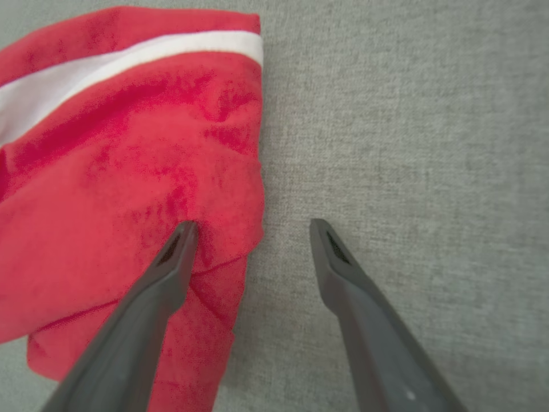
Between the point at (99,165) and the point at (191,380), what's the distance? Report lengths in m.
0.096 m
How far from the camera would you say the point at (376,199) is? Report lengths in m.
0.105 m
Report the point-to-point distance between the point at (189,86) and the point at (376,199). Report lengths in m.
0.084 m
What's the depth of the point at (191,380) in this frame? Report lengths in m.
0.100 m
What depth does the camera see the point at (295,391) at? Report lengths in m.
0.105 m
How far away from the viewer does the point at (189,86) sit? Report lengths in m.
0.111 m
In this photo, does the point at (258,119) lie less than 0.24 m from the point the shot was taken from?
yes
Tell me how far into the scene the point at (99,165) sits, measured from the camera. Report lengths in m.
0.116 m
